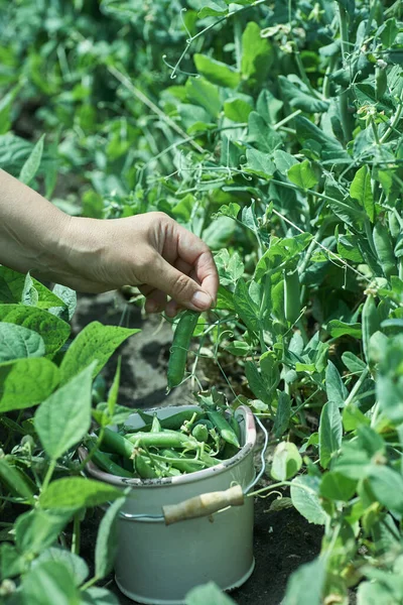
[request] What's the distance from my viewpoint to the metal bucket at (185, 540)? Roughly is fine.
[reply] Looks like 44 in.
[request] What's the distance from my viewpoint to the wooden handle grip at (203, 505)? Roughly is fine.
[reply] Looks like 42 in.
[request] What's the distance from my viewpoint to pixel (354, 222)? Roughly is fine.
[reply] Looks like 47 in.
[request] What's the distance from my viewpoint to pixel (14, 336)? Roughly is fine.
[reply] Looks like 43 in.
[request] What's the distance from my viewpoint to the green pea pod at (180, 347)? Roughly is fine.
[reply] Looks like 48 in.
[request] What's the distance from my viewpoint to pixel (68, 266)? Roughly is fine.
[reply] Looks like 49 in.
